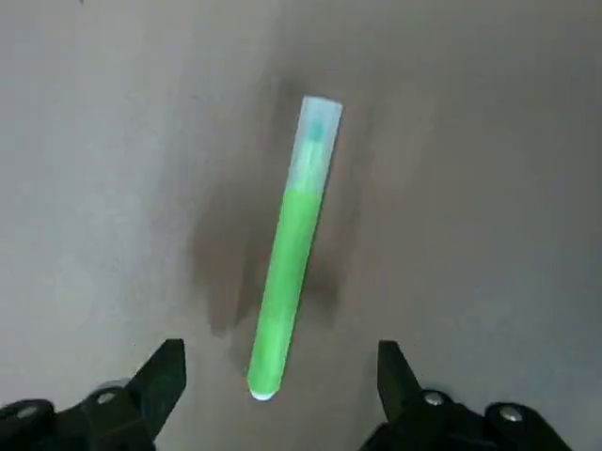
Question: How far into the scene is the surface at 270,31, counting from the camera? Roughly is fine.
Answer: ~14 cm

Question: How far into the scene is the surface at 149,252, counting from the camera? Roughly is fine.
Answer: ~16 cm

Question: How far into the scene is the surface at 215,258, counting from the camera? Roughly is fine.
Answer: ~16 cm

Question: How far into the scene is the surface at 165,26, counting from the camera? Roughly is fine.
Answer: ~14 cm

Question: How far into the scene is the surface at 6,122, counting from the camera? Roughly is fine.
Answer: ~15 cm

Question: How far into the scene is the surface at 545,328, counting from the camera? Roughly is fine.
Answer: ~17 cm

